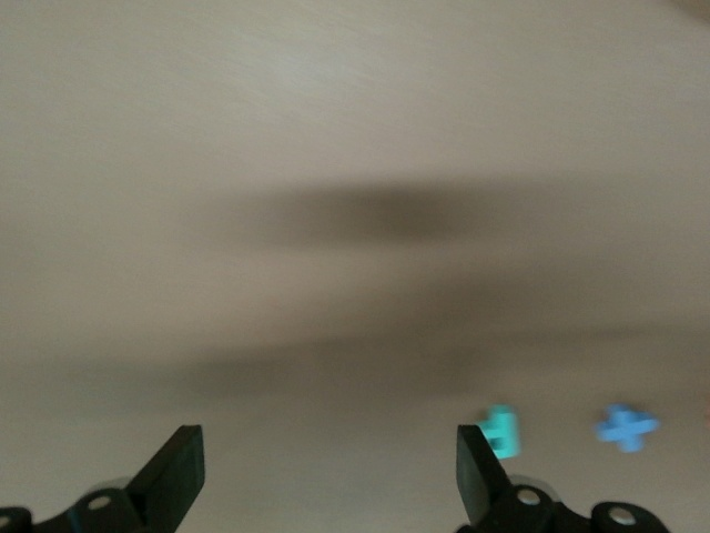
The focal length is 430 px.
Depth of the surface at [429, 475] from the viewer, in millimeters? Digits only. 268
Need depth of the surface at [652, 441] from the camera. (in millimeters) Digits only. 259
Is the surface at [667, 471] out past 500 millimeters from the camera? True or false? false
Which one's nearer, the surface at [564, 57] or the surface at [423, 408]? surface at [564, 57]
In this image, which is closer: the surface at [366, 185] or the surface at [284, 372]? surface at [366, 185]
